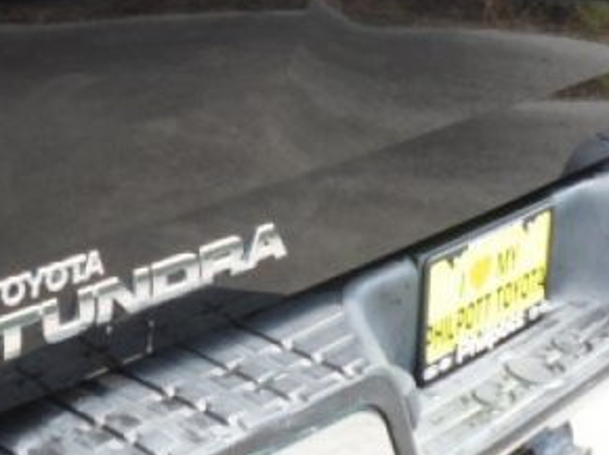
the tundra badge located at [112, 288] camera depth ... 65.9 inches
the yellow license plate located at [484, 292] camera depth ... 82.3 inches
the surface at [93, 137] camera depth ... 63.6 inches
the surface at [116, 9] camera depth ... 62.9 inches
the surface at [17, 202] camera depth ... 61.5 inches
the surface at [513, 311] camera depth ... 85.2 inches
